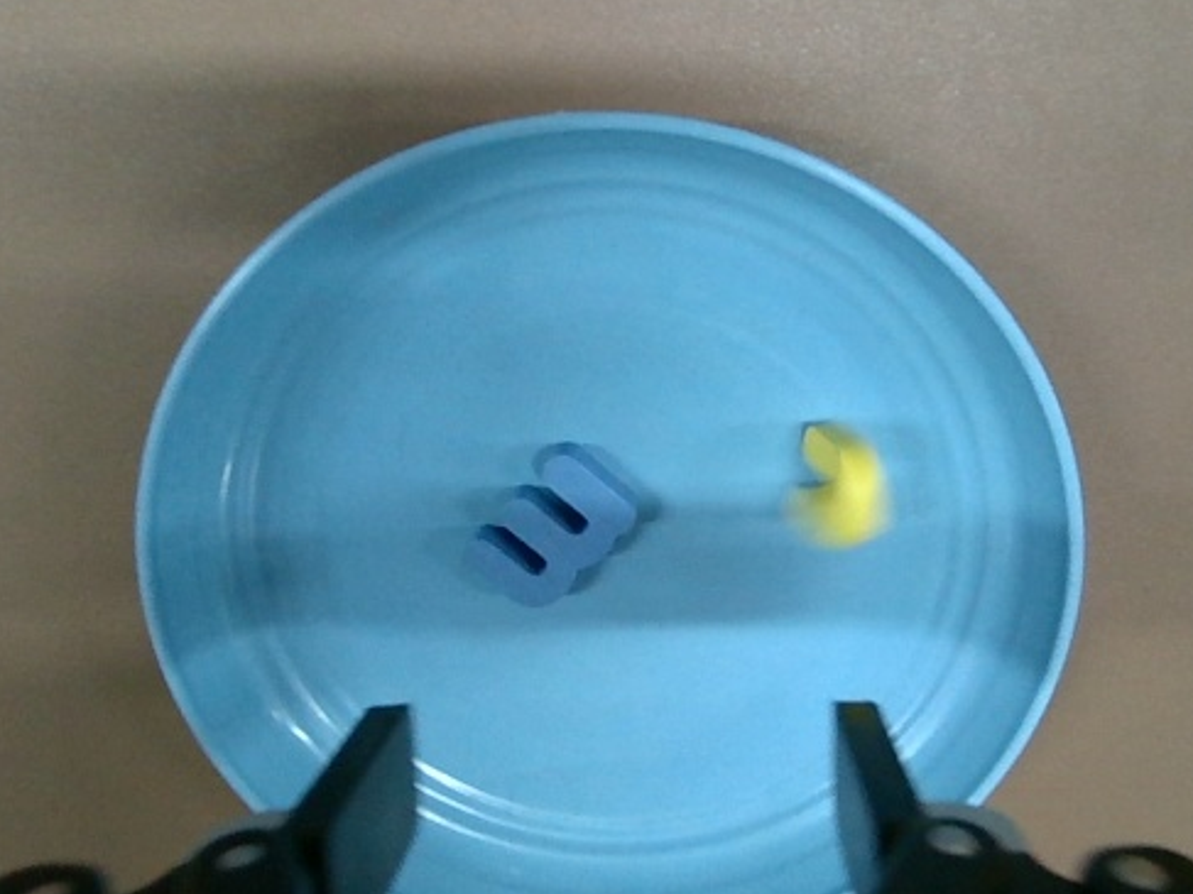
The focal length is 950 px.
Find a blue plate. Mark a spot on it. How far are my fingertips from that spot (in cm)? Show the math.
Where the fingertips would meet: pixel (623, 733), depth ~ 16.4 cm
Blue plate: pixel (662, 292), depth ~ 20.0 cm
Forward = object depth - fingertip depth = 20.0 - 16.4 = 3.6 cm
Right of the fingertips ~ 0.6 cm
Down from the fingertips ~ -8.0 cm
Total distance = sqrt(forward**2 + right**2 + down**2) = sqrt(3.6**2 + 0.6**2 + (-8.0)**2) = 8.8 cm
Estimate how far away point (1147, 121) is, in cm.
19.5
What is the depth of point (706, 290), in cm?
19.9
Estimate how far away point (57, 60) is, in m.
0.187
